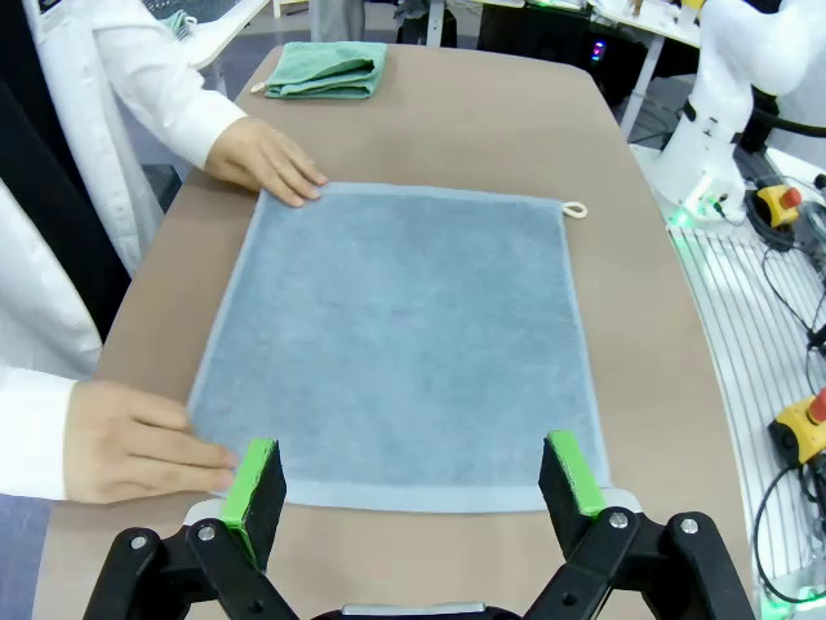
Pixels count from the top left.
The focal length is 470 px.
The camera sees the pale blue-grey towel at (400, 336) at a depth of 405 mm.
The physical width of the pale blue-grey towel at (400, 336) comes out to 343 mm.
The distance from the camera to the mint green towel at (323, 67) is 655 mm.
